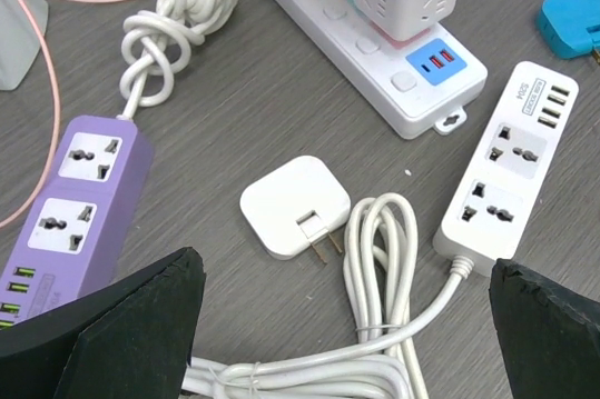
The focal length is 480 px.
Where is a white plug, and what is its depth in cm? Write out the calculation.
Pixel: (295, 201)
Opposite edges: (255, 231), (337, 180)
Size in the image = sqrt((337 - 255)^2 + (231 - 180)^2) = 97 px
Actual size ≈ 6.5 cm
Depth = focal length * actual size / size in the image = 480 * 6.5 / 97 = 32.2 cm
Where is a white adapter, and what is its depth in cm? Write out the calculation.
Pixel: (485, 218)
Opposite edges: (475, 152), (541, 184)
Size in the image = sqrt((541 - 475)^2 + (184 - 152)^2) = 73 px
Actual size ≈ 4.8 cm
Depth = focal length * actual size / size in the image = 480 * 4.8 / 73 = 31.6 cm
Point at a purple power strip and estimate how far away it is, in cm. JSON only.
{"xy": [69, 246], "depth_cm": 29.1}
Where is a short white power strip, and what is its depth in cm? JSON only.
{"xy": [420, 78], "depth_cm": 34.7}
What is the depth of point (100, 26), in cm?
39.8
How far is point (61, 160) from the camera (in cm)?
31.4
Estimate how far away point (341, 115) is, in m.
0.369
